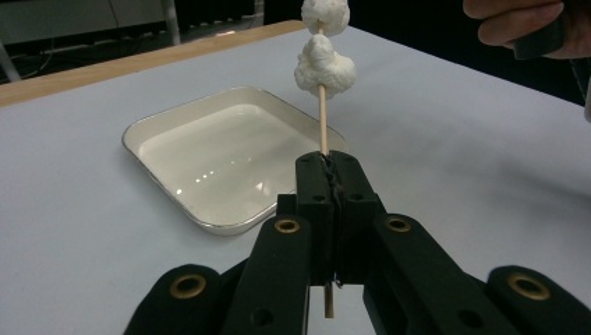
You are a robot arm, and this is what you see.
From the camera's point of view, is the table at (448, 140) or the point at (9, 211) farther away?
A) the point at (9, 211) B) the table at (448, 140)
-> B
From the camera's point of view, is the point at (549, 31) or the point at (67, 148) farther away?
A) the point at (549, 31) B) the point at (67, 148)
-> B
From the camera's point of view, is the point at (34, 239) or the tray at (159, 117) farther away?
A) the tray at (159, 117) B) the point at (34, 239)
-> A
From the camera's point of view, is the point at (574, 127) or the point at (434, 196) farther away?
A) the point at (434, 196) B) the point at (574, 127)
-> B
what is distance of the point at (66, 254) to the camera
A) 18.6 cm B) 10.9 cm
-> A
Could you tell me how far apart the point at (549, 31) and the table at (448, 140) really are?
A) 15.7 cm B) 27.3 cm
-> A
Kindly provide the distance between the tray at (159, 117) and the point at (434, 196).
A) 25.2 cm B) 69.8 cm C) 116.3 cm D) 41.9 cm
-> A
